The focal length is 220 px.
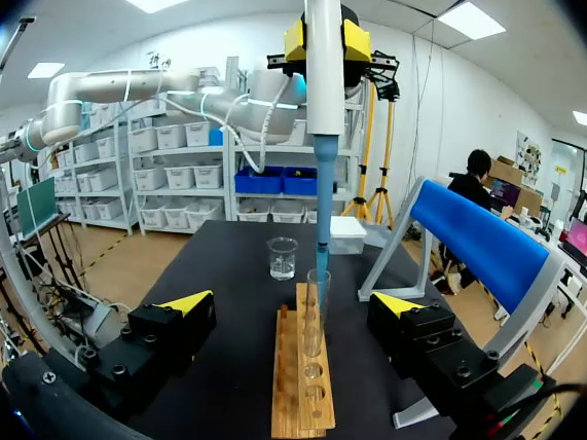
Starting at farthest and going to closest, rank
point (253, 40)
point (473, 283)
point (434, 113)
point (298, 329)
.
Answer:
point (434, 113) > point (253, 40) > point (473, 283) > point (298, 329)

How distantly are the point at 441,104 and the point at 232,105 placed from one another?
285.2 cm

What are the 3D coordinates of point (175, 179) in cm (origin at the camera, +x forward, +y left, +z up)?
(191.7, 118.2, 40.5)

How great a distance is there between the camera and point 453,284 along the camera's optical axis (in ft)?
4.36

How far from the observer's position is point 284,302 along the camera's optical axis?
0.42 m

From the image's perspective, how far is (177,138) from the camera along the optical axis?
176.0 cm

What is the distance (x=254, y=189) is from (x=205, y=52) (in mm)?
1819

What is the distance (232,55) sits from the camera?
184.9cm

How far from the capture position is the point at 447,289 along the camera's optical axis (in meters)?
1.38

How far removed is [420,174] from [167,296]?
9.255 ft

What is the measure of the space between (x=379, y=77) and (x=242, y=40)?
5.244 feet

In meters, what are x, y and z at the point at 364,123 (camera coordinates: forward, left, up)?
(1.626, -0.595, 0.805)

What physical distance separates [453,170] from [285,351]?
3.12 meters

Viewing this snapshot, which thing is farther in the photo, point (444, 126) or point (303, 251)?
point (444, 126)

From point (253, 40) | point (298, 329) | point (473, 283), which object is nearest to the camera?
point (298, 329)

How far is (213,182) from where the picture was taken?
6.498 ft

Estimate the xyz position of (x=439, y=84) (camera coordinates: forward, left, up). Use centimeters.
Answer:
(189.2, -186.5, 172.2)

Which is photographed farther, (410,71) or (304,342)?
(410,71)

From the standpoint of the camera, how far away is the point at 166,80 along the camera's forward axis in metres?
0.44

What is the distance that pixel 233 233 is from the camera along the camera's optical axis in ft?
2.28

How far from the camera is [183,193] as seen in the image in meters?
1.96

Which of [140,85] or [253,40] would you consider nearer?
[140,85]

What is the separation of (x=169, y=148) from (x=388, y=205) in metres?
2.28
